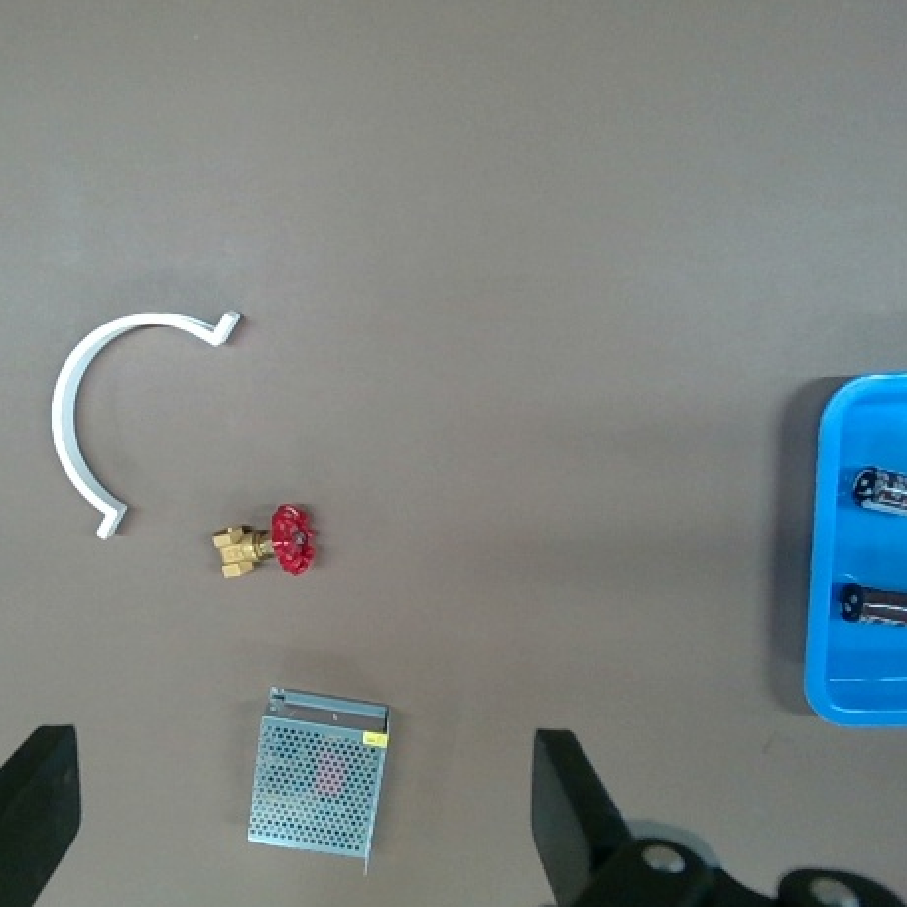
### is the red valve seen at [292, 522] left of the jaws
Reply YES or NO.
YES

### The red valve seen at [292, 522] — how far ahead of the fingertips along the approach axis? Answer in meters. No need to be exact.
0.41 meters

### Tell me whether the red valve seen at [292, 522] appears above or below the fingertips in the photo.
above

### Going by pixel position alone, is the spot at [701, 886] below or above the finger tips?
below

